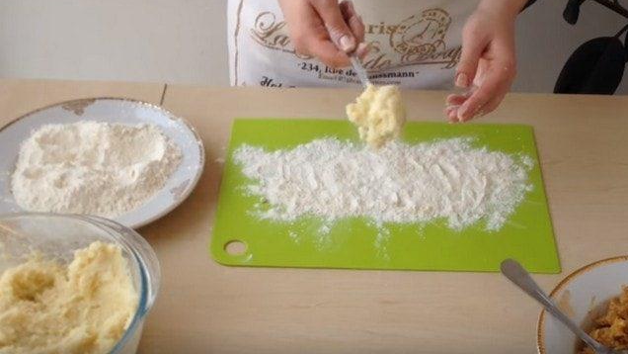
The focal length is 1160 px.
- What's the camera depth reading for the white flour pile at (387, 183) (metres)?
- Maybe 1.22 metres.
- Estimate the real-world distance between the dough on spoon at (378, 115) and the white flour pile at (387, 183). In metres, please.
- They're about 0.07 metres apart.
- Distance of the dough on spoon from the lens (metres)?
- Close to 1.21 metres.
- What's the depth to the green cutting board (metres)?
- Somewhere near 1.16 metres.
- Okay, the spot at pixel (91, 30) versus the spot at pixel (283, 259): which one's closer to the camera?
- Going with the spot at pixel (283, 259).
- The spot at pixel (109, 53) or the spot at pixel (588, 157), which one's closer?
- The spot at pixel (588, 157) is closest.
